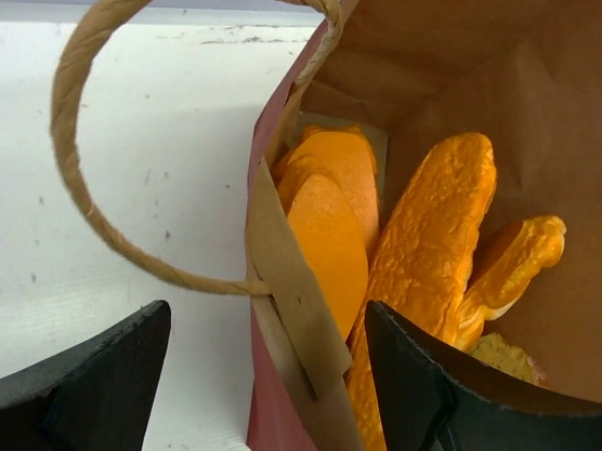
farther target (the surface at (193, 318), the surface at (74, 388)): The surface at (193, 318).
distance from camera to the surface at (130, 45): 385 mm.
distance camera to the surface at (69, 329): 325 mm.
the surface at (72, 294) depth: 330 mm.
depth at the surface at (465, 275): 257 mm.
